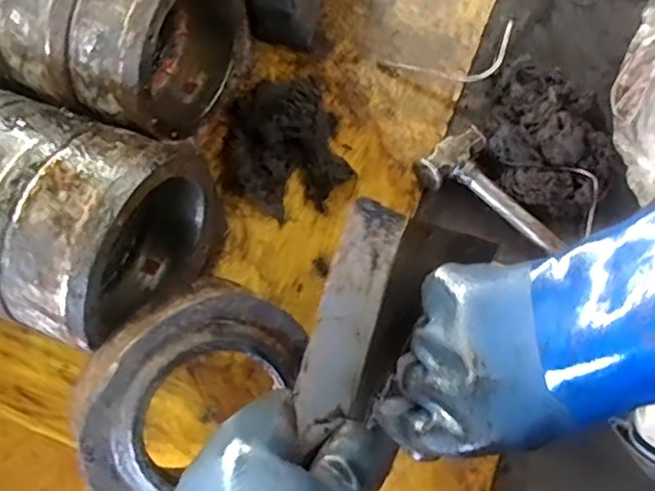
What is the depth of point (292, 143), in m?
0.842
